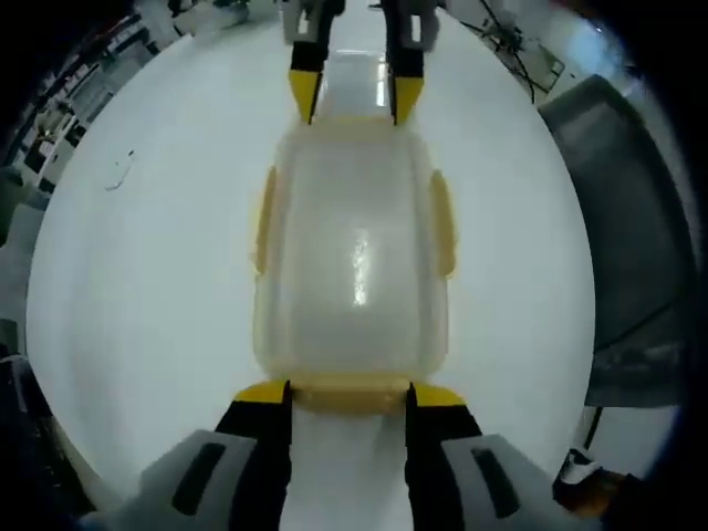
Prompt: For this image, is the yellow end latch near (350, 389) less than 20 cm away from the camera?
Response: Yes.

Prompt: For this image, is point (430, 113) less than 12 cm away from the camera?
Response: No.

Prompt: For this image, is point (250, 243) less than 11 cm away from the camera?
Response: No.

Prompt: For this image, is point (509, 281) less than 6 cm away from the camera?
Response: No.

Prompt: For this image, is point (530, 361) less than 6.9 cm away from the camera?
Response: No.

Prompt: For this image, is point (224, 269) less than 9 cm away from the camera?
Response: No.

